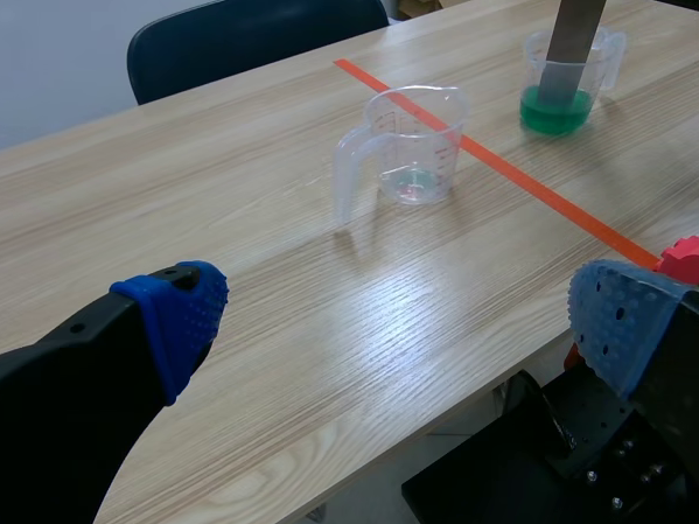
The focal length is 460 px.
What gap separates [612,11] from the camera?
73.5cm

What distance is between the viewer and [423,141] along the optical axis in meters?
0.383

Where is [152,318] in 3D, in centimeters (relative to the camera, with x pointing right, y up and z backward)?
(-3.8, -1.1, -8.8)

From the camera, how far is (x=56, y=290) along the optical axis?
16.29 inches

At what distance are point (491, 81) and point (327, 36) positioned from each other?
31.3cm

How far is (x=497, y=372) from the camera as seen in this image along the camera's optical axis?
0.315 meters

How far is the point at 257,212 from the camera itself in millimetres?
462

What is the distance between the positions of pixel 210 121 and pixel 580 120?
1.464 ft

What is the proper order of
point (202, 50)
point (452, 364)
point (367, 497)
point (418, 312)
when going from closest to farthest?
point (452, 364), point (418, 312), point (202, 50), point (367, 497)

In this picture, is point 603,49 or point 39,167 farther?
point 39,167

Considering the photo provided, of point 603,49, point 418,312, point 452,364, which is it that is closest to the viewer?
point 452,364

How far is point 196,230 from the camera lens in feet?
1.483

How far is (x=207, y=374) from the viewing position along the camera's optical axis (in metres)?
0.338

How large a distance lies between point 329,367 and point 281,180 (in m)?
0.239

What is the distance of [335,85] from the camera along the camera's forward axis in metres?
0.639

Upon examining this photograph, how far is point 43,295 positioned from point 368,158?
13.36 inches

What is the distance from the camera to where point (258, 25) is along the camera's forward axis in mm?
728

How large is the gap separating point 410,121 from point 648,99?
319 mm

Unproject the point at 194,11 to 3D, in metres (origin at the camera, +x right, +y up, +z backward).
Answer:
(-0.233, 0.377, -0.691)

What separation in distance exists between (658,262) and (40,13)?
42.38 inches

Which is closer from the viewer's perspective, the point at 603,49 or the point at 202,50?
the point at 603,49

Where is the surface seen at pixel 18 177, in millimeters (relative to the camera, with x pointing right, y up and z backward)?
(-392, 100, -549)

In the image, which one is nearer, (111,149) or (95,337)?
(95,337)
